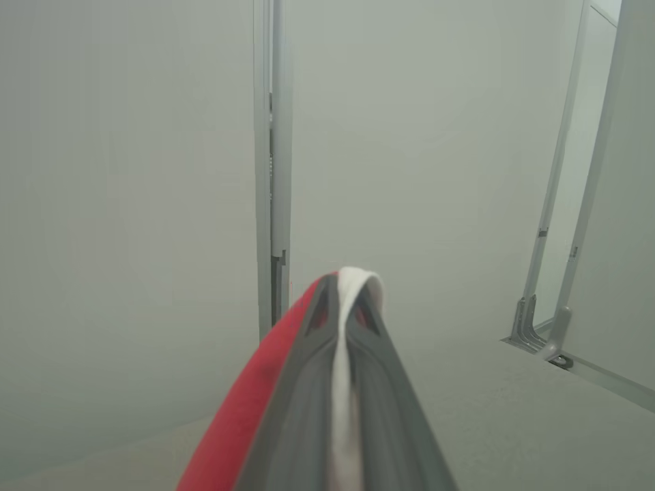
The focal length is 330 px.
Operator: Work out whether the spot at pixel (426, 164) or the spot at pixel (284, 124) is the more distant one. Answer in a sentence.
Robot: My answer is the spot at pixel (426, 164).
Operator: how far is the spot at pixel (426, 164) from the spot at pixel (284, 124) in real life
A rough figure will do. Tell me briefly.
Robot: Roughly 39 cm.
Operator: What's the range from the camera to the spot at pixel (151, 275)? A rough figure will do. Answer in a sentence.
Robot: That's 60 cm.
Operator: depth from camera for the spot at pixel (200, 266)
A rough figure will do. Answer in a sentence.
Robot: It's 64 cm away.
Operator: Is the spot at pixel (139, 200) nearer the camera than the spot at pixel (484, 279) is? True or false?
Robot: True
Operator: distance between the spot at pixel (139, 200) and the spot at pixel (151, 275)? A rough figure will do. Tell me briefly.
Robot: Looks like 13 cm.
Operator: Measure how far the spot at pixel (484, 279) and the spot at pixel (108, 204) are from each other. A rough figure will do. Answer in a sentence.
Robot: They're about 105 cm apart.
